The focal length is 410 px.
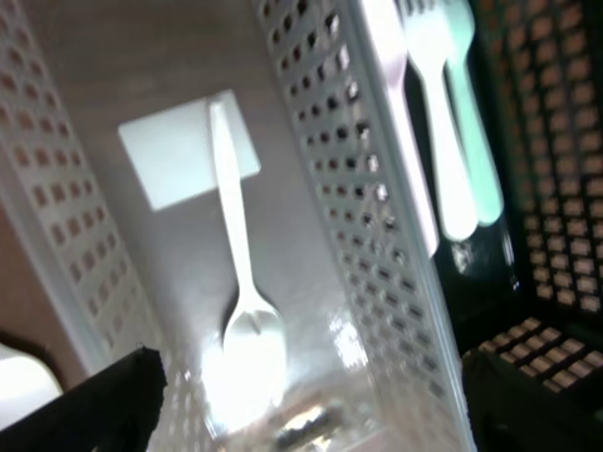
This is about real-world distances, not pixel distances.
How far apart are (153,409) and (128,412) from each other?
0.01m

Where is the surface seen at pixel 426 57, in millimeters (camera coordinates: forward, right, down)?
(227, 70, -95)

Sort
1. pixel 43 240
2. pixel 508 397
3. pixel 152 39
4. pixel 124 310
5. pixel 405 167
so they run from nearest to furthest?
pixel 508 397 → pixel 43 240 → pixel 405 167 → pixel 124 310 → pixel 152 39

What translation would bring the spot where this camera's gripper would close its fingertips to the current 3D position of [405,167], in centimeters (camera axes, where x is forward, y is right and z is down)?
(5.6, 3.8, -5.6)

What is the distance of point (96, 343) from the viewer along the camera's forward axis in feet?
0.43

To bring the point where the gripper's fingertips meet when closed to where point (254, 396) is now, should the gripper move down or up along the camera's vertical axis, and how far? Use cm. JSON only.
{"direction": "down", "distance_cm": 6.7}

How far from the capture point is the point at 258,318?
234mm

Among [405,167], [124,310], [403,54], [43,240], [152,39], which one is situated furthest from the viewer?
[403,54]

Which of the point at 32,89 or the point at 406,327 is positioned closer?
the point at 32,89

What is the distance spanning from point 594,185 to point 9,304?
0.30 m

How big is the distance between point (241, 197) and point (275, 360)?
98mm

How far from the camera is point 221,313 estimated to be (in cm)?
22.9

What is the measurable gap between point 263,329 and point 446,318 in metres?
0.11

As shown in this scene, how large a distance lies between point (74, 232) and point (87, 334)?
0.130 ft

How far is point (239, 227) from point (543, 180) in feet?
0.58

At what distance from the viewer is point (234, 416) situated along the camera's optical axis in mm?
239

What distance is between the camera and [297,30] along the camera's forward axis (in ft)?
0.59

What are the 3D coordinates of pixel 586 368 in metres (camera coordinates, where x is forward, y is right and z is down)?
(0.219, 0.157, 0.079)

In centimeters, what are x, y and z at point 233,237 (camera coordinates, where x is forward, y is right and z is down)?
(22.4, -3.7, 0.7)

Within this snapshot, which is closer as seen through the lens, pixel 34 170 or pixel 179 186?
pixel 34 170

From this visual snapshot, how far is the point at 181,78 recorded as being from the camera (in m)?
0.21

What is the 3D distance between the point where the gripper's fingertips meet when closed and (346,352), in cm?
16.8

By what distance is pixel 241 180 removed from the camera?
222 millimetres

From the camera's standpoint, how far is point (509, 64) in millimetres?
224

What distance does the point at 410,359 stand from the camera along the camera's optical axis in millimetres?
200

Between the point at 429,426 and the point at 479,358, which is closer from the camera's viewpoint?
the point at 479,358

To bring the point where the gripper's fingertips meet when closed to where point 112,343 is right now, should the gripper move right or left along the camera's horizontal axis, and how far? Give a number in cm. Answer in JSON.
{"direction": "left", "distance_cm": 6.7}
